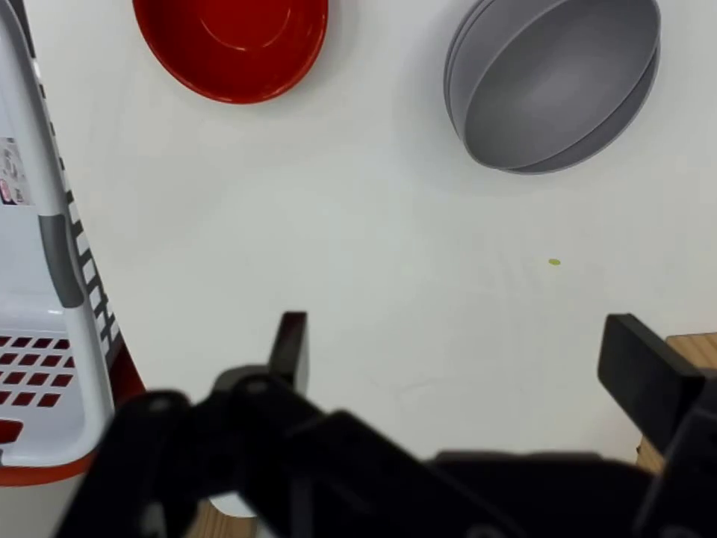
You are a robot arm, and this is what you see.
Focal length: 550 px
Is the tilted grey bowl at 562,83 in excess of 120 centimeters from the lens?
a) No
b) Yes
a

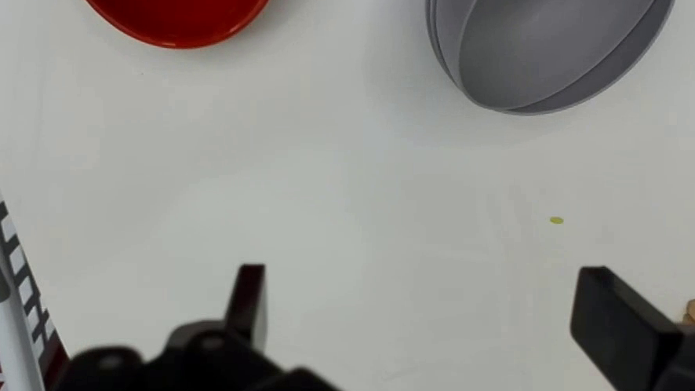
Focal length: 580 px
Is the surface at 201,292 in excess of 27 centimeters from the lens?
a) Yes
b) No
a

